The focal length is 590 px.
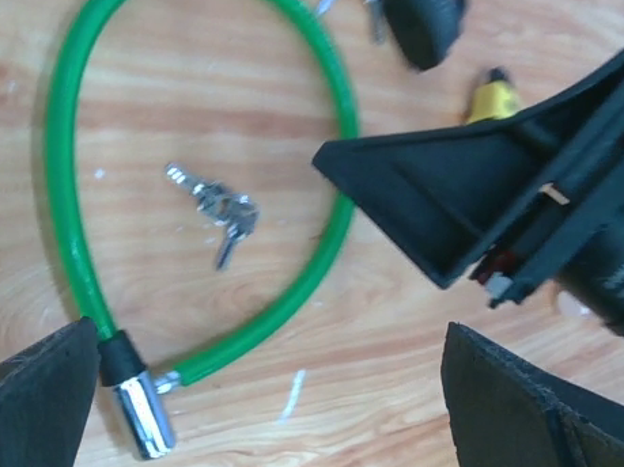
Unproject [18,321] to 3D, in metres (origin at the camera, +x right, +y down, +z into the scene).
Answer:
(-0.124, 0.037, 0.238)

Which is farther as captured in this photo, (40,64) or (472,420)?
(40,64)

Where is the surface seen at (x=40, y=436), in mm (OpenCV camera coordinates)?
(-51, 38, 106)

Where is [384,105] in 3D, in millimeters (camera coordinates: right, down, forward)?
(47, -85, 402)

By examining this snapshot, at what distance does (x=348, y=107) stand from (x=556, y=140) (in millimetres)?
175

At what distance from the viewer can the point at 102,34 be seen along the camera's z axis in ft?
0.901

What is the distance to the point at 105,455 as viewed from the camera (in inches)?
10.10

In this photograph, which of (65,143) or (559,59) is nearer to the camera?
(65,143)

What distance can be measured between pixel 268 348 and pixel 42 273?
0.419ft

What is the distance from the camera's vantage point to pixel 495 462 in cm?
11.2

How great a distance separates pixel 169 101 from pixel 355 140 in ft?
0.356

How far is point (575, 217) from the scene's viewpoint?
214 mm

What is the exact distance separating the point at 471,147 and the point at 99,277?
16.9cm

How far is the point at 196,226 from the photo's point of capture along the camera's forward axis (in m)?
0.299

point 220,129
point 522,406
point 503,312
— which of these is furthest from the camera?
point 503,312

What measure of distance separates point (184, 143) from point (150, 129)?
0.019 meters

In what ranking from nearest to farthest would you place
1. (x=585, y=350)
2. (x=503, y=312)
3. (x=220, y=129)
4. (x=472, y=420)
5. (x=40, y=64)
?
(x=472, y=420) → (x=40, y=64) → (x=220, y=129) → (x=503, y=312) → (x=585, y=350)

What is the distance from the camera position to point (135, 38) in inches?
11.25

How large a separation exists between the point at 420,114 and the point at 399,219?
0.210 metres

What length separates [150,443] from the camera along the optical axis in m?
0.252

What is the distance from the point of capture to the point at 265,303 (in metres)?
0.324

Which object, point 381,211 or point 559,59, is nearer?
point 381,211

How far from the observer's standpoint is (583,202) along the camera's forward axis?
21.2cm
